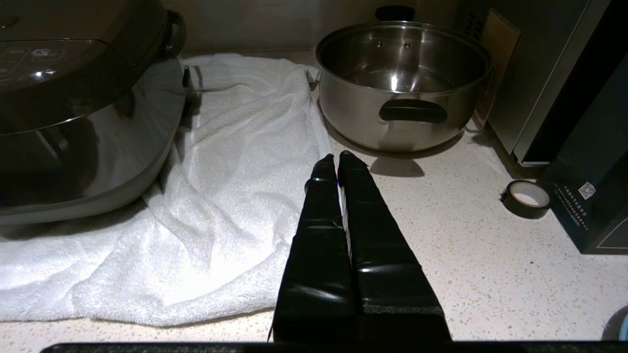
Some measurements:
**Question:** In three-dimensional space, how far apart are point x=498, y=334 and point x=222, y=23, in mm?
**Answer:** 691 mm

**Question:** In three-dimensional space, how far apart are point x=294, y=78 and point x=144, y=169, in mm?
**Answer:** 343 mm

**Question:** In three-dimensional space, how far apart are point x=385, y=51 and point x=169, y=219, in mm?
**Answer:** 454 mm

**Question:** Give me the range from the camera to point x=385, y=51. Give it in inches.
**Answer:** 22.2 in

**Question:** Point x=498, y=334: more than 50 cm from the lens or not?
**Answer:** no

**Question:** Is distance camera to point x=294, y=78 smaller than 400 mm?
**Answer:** no

